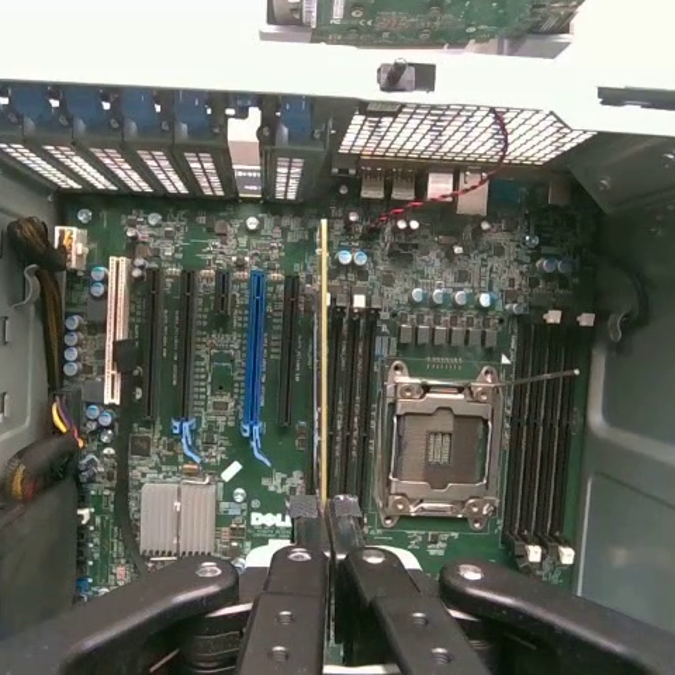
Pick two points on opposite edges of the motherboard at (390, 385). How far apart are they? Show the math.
Physical size ≈ 31.6 cm
Edges: (63, 396), (586, 380)
Size in the image = sqrt((586 - 63)^2 + (396 - 380)^2) = 523 px
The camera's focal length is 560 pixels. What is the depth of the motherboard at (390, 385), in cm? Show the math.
Distance = focal length * physical size / size in the image = 560 * 31.6 / 523 = 33.8 cm
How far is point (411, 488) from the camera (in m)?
0.34
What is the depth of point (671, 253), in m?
0.28
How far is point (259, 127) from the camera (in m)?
0.22
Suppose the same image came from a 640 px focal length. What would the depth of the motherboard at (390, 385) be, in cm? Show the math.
Distance = focal length * physical size / size in the image = 640 * 31.6 / 523 = 38.7 cm
